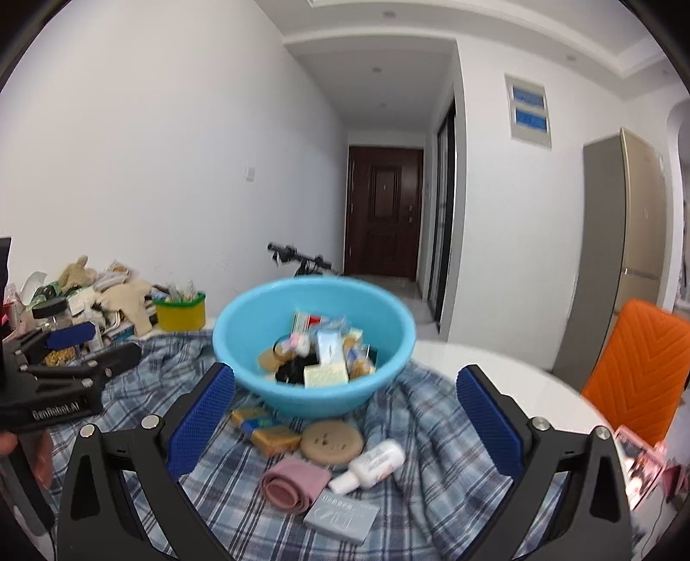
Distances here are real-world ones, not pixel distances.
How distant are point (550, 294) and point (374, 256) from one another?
3096 millimetres

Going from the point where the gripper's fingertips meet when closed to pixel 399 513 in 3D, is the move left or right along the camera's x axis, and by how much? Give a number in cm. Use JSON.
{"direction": "right", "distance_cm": 5.9}

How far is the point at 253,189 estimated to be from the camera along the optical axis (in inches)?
57.38

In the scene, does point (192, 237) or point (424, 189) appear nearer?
point (192, 237)

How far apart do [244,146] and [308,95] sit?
123.1 centimetres

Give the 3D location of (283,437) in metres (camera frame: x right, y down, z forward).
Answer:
(-0.074, 0.182, 0.284)

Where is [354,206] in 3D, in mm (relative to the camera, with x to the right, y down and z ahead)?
(177, -1336, 4153)

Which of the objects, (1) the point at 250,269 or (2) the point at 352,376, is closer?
(2) the point at 352,376

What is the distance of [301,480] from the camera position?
0.224 meters

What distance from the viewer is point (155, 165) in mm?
709

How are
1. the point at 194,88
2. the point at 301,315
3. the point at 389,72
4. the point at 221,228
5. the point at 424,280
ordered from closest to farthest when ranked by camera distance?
1. the point at 301,315
2. the point at 194,88
3. the point at 221,228
4. the point at 389,72
5. the point at 424,280

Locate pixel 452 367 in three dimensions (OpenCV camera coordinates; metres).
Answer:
(0.231, 0.167, 0.515)

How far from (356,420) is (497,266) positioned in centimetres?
149.2

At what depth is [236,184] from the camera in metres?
1.278

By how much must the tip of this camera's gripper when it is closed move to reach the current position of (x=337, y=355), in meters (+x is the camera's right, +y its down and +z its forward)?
(-0.010, 0.069, 0.285)

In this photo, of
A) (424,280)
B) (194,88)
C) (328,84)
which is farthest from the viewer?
(424,280)

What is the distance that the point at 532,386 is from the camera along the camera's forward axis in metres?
0.419

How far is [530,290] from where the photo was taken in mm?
1439

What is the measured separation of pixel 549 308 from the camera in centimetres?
143.1

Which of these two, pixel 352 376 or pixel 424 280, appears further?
pixel 424 280

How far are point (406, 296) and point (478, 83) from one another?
2.752 metres

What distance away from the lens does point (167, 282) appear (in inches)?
35.10

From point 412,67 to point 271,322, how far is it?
2.474 m

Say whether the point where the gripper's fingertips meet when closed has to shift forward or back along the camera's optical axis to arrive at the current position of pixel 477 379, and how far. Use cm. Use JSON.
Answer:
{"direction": "back", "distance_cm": 4.0}

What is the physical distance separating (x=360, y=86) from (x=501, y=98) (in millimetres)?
1638

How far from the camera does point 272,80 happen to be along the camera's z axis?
1326 mm

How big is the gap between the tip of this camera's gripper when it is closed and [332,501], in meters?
0.197
